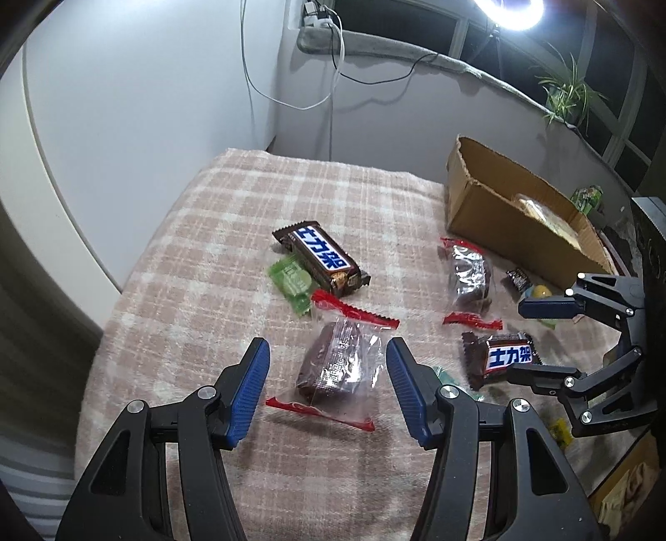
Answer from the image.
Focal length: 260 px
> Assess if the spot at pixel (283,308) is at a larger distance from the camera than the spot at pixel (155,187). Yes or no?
no
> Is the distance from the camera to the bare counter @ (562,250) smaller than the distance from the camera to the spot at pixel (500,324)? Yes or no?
can't see any bare counter
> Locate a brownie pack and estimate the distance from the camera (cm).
(339,364), 12.1 centimeters
